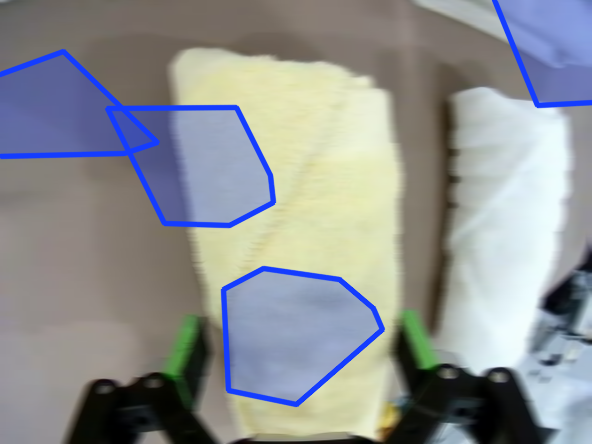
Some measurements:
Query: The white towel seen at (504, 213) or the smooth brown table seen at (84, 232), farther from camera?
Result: the white towel
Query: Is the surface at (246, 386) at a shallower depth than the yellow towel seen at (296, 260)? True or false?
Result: false
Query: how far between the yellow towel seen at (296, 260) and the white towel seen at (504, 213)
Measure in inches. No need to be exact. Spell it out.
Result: six inches
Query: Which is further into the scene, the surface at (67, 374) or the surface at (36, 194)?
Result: the surface at (67, 374)
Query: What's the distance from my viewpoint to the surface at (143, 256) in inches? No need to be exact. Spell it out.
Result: six inches
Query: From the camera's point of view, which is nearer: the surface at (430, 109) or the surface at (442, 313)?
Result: the surface at (430, 109)
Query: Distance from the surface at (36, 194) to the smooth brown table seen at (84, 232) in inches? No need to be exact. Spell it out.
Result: one inch
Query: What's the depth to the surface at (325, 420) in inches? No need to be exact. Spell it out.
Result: five inches
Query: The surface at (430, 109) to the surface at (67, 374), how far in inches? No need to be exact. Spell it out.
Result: eleven inches
